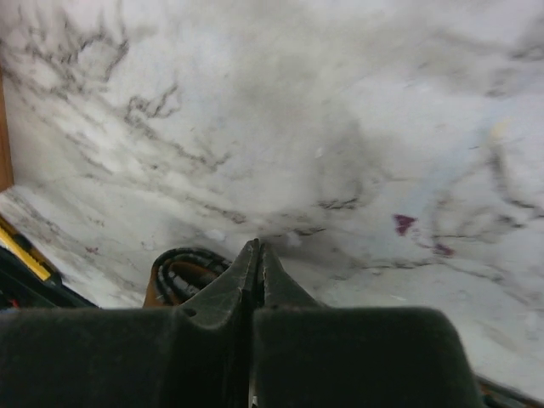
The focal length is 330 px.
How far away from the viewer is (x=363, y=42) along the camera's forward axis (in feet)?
0.301

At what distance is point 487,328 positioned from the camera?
12.8 cm

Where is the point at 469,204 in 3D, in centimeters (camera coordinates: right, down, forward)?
(6.2, -0.1, 10.4)

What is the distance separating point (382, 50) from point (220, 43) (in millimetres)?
51

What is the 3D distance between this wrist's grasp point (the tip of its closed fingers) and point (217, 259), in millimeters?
32

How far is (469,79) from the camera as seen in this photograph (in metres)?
0.086

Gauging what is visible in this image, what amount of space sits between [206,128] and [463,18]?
0.089m

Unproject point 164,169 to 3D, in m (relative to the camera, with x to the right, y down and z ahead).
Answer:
(-0.050, -0.017, 0.151)

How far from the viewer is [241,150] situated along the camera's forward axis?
12.8cm

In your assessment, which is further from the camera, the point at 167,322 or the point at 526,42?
the point at 526,42

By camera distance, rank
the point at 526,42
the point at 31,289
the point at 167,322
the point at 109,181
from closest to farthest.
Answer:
1. the point at 167,322
2. the point at 526,42
3. the point at 109,181
4. the point at 31,289

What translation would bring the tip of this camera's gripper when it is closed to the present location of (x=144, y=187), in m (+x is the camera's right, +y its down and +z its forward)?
(-0.059, -0.029, 0.015)

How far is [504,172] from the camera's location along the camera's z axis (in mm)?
95

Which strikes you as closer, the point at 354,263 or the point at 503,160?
the point at 503,160

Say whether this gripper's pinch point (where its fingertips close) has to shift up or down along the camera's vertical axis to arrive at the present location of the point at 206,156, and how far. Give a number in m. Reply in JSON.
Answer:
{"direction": "up", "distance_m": 0.040}

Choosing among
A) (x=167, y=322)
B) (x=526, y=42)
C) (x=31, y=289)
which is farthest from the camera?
(x=31, y=289)

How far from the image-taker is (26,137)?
18.1cm

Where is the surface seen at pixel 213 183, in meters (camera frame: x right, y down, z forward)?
(-0.026, -0.010, 0.144)

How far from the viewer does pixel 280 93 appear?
4.30 inches

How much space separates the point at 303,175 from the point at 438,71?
0.177 ft

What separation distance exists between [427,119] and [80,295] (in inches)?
11.69

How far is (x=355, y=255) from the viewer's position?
0.441 ft

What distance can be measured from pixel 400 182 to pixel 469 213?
0.024 m

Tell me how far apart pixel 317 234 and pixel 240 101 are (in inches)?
2.35

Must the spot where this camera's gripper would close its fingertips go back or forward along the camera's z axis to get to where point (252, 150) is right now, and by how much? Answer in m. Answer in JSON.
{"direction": "back", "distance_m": 0.023}

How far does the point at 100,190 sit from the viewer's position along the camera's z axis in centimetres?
18.1

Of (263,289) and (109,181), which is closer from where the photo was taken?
(263,289)
